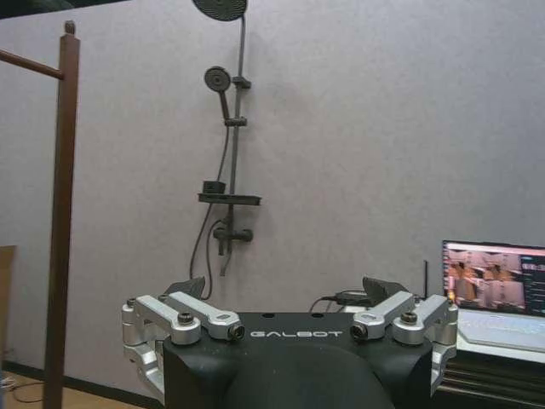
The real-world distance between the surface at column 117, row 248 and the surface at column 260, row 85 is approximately 113.0cm.
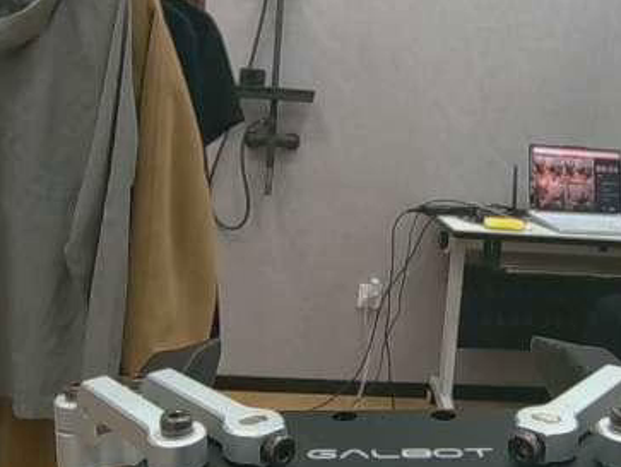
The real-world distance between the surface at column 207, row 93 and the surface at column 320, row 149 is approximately 127.3cm.
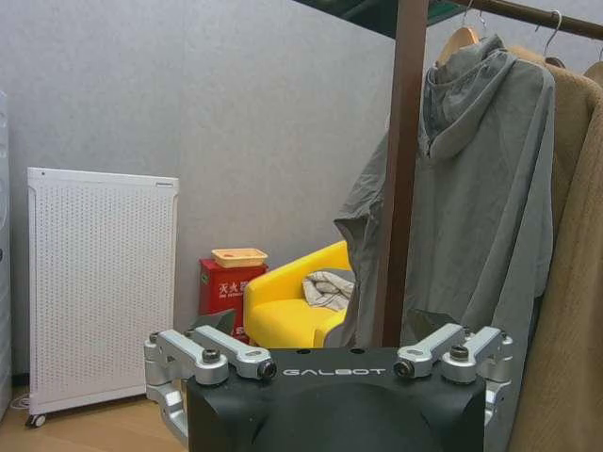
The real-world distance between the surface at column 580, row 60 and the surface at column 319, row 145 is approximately 141.1cm.
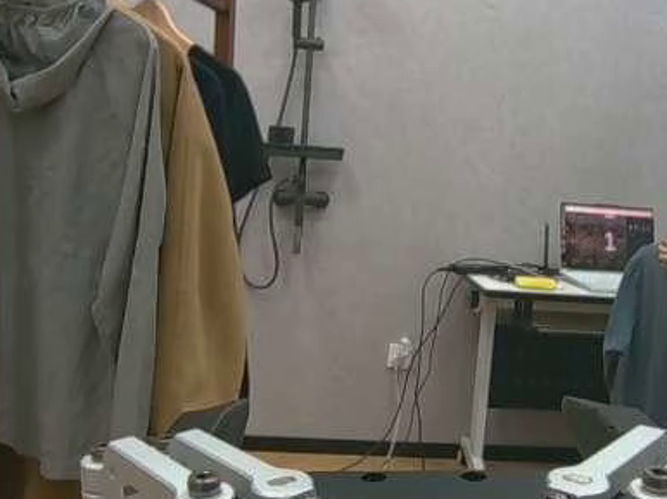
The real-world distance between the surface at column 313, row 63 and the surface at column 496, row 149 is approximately 71.0cm.
